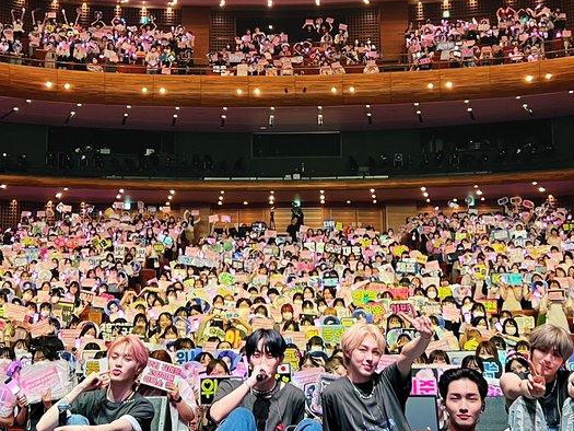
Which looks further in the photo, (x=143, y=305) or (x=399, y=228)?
(x=399, y=228)

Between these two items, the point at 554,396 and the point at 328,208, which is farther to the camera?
the point at 328,208

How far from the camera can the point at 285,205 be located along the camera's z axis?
32.9 meters

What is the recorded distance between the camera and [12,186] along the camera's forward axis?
29846 mm

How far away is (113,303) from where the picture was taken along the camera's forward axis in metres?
14.5

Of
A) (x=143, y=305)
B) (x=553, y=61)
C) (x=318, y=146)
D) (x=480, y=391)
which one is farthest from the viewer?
(x=318, y=146)

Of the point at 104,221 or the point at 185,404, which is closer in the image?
the point at 185,404

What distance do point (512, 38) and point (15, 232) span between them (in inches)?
694

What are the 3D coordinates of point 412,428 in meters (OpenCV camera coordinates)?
(0.94, 1.57, 6.92)

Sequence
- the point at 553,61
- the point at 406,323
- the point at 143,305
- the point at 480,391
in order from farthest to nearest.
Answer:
the point at 553,61 → the point at 143,305 → the point at 406,323 → the point at 480,391

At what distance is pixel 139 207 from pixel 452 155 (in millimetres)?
11028

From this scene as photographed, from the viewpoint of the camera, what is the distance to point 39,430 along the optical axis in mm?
4852

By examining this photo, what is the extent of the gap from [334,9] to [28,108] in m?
12.3

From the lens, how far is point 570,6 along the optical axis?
107ft

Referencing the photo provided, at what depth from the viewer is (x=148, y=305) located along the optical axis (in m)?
14.4

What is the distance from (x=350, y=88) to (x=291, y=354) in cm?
2124

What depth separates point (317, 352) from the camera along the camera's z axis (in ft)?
30.1

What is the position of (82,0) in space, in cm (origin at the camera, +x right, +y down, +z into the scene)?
(-785, -822, 3315)

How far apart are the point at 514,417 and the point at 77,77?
85.4ft

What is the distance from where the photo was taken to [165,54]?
1205 inches

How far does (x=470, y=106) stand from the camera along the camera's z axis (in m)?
30.9

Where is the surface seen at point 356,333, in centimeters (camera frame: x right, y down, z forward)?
(39, 65, 510)

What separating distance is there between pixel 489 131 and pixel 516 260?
51.6 feet
